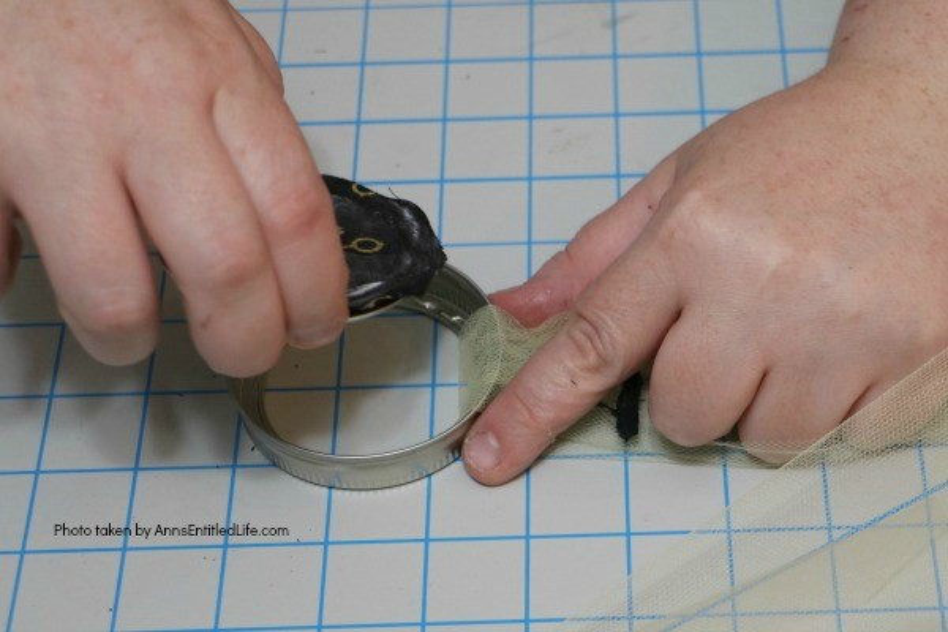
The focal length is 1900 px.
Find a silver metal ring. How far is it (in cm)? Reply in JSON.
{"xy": [381, 465], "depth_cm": 48.8}
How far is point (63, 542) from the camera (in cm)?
50.0
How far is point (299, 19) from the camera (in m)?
0.604
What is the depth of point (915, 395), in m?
0.469
